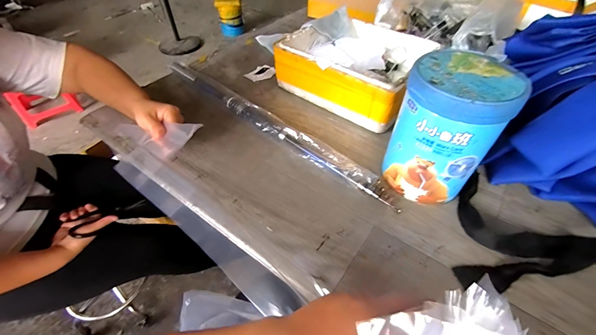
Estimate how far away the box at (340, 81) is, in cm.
59.8
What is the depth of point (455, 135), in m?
0.33
